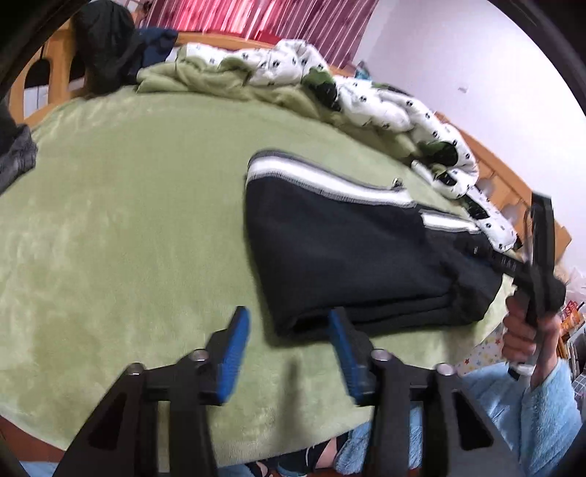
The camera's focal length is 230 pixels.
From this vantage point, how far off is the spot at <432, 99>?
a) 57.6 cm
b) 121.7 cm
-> b
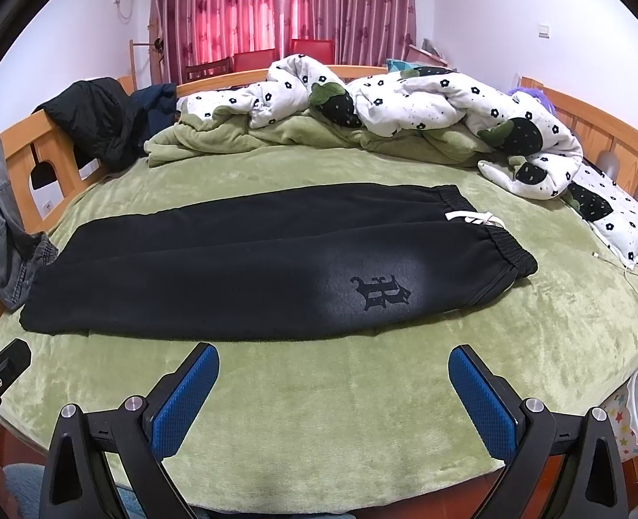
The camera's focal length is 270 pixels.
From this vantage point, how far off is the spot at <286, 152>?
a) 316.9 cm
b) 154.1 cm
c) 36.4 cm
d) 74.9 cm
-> d
